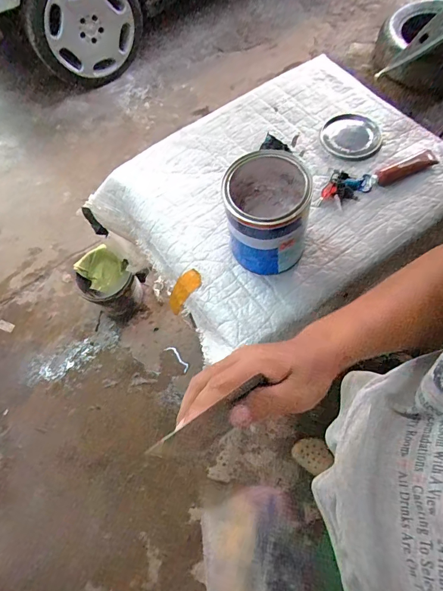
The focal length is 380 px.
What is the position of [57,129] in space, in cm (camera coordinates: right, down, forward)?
(-99.3, -100.4, 231.0)

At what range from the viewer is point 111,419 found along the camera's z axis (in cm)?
150.1

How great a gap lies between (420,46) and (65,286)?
6.143 feet

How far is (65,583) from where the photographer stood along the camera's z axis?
1273mm

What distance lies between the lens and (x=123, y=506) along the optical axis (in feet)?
4.613

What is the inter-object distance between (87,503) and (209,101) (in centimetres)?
213.3

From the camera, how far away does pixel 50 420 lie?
1.514 meters

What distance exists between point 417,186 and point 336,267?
296 mm

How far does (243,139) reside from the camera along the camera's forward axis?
99.3cm

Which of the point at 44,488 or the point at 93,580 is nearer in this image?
the point at 93,580

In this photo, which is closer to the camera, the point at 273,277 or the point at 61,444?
the point at 273,277

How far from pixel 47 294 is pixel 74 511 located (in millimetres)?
913

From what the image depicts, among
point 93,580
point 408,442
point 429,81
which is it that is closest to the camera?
point 408,442

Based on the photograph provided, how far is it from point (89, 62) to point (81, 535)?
244.5 cm

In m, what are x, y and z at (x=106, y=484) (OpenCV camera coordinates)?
(-0.434, 0.710, 1.437)

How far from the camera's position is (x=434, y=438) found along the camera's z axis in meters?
0.343

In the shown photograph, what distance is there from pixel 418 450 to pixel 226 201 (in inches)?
19.18

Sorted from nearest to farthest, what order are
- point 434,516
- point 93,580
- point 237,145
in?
point 434,516 < point 237,145 < point 93,580

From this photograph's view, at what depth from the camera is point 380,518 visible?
1.178 feet

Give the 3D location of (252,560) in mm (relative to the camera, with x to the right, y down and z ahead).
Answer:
(24, 207, 297)

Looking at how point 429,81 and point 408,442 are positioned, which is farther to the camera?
point 429,81

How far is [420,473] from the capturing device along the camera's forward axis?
33.2 cm

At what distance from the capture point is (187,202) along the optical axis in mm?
953
